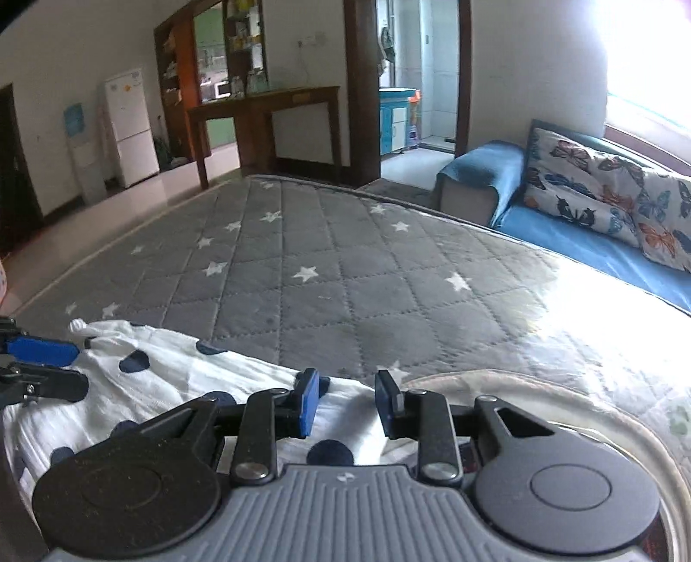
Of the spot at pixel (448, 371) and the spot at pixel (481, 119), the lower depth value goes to the spot at pixel (448, 371).
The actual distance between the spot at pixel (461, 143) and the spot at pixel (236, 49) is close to 2.3 m.
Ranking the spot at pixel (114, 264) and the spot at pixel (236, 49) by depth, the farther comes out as the spot at pixel (236, 49).
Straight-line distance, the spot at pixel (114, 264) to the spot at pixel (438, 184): 1.0 m.
